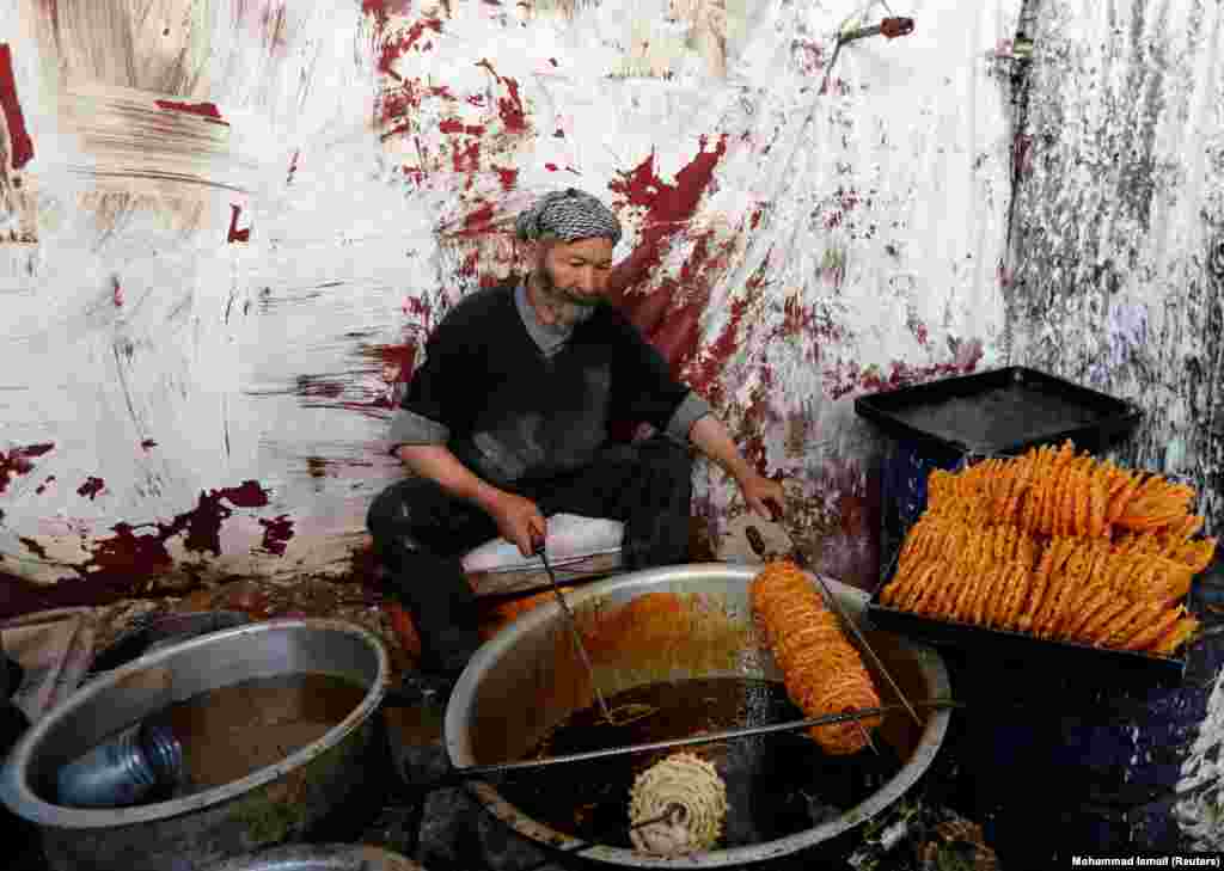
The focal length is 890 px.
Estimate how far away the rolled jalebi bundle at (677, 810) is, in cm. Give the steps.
Edge pixels: (678, 751), (677, 857)
Real span ≈ 28.3 cm
Span in the image = √((678 - 677)² + (857 - 751)²) = 106 px
Distance = focal length × real span / span in the image = 890 × 28.3 / 106 = 237.6 cm
